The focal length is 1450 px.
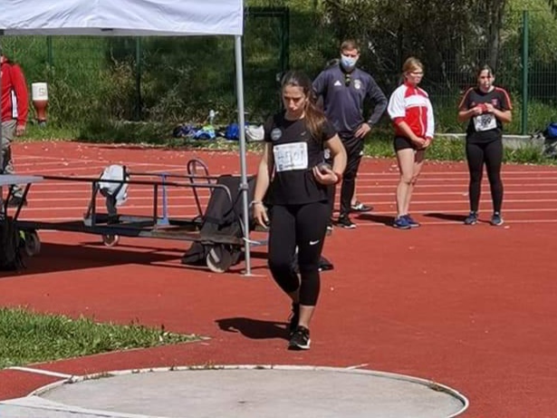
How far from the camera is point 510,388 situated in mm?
8766

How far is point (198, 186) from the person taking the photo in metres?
13.6

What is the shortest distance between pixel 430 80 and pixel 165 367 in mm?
22421

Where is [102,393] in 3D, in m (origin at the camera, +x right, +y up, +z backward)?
(-1.02, -1.07, -8.43)

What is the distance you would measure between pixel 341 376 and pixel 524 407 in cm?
127

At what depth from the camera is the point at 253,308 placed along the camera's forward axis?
38.7 ft

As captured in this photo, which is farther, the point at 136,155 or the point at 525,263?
the point at 136,155

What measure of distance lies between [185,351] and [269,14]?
982 inches

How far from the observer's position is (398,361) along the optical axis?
9.68 meters

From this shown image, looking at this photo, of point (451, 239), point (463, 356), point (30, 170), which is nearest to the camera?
point (463, 356)

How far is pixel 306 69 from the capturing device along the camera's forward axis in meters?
34.9

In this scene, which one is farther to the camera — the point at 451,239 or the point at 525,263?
the point at 451,239

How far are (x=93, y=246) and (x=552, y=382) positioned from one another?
26.6 ft

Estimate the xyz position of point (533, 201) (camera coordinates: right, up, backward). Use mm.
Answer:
(3546, 101, -20114)

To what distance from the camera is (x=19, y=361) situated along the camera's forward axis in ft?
31.8

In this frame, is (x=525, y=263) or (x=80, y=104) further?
(x=80, y=104)

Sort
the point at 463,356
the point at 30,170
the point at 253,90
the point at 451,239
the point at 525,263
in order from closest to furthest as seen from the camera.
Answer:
the point at 463,356, the point at 525,263, the point at 451,239, the point at 30,170, the point at 253,90

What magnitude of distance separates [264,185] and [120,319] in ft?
5.90

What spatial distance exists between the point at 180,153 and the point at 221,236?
54.6 feet

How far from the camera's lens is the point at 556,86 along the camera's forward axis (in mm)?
29626

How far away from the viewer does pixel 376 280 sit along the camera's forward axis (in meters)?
13.2

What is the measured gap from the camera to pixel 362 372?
9144mm

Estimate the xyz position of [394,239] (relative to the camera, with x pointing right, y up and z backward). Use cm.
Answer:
(130, -35, -1626)
